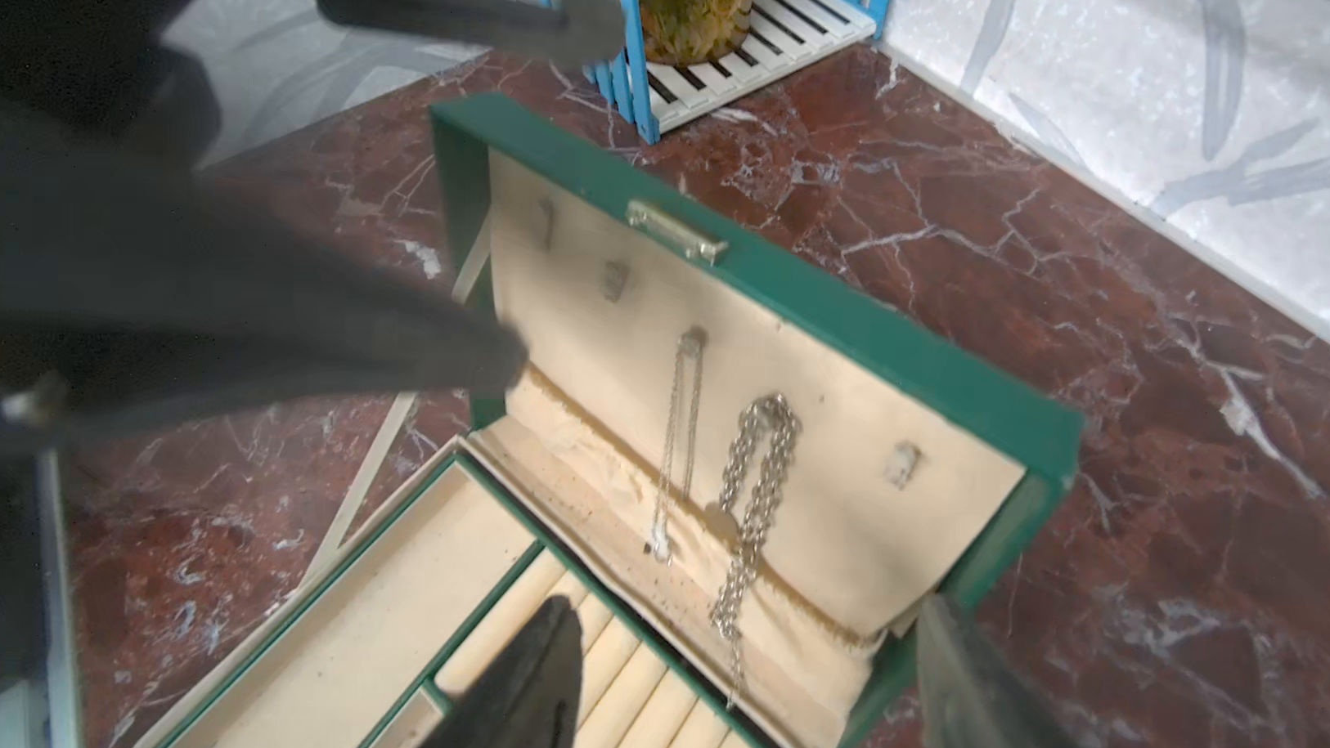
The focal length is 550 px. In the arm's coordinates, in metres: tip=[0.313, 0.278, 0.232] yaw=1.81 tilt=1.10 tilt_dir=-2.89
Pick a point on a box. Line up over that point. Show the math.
Box: at (925, 469)
Where the gripper would land: (758, 691)
Gap right in the picture ≈ 0.050 m
Gap up in the picture ≈ 0.045 m
Picture right, in the arm's axes = (cos(yaw), sin(yaw)) = (cos(1.81), sin(1.81)) = (-0.237, 0.972)
Picture up, in the arm's axes = (-sin(yaw), cos(yaw)) = (-0.972, -0.237)
Move = gap right × picture right + gap up × picture up = 0.050 × (-0.237, 0.972) + 0.045 × (-0.972, -0.237) = (-0.056, 0.038) m
Target = tip + move = (0.313, 0.278) + (-0.056, 0.038) = (0.257, 0.316) m
Length of the move = √((-0.056)² + 0.038²) = 0.068 m
Lined up before the move (within 0.02 m)? 0.068 ≥ 0.02, so no
